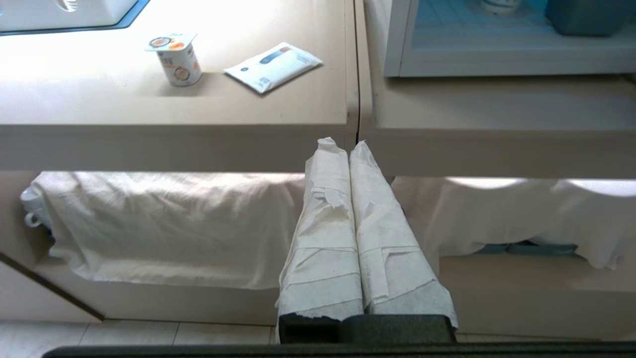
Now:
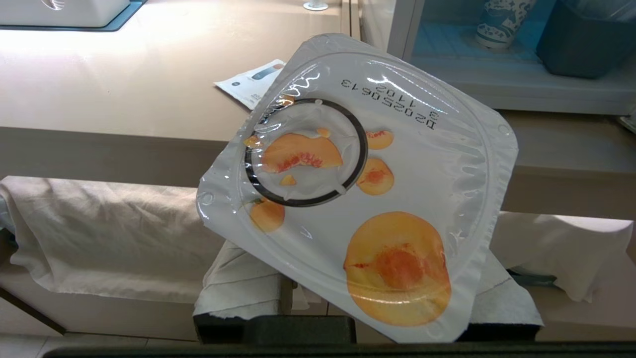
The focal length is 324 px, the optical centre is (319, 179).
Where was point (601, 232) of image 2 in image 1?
[621, 197]
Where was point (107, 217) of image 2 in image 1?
[132, 208]
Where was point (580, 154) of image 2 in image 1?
[593, 115]
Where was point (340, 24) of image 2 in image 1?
[343, 2]
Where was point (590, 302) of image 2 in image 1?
[614, 269]
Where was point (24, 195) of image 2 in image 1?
[56, 192]
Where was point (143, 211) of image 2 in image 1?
[166, 201]
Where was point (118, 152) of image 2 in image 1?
[139, 142]
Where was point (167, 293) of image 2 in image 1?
[193, 277]
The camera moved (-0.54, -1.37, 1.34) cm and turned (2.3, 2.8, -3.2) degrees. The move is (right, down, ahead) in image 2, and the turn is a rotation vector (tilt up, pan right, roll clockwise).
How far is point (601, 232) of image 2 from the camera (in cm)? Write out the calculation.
Match in image 1: (621, 197)
Lens distortion: small
With the camera's turn undone = (621, 197) rotated by (-2.3, -2.8, 3.2) degrees = (592, 225)
Shift in x = 592 - 601 = -9 px, too small to triangulate
Depth ≈ 64.2 cm
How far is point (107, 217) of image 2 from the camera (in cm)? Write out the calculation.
Match in image 1: (132, 208)
Lens distortion: small
With the camera's turn undone = (132, 208) rotated by (-2.3, -2.8, 3.2) degrees = (108, 211)
Shift in y = 211 - 217 = -6 px, too small to triangulate
Depth ≈ 74.1 cm
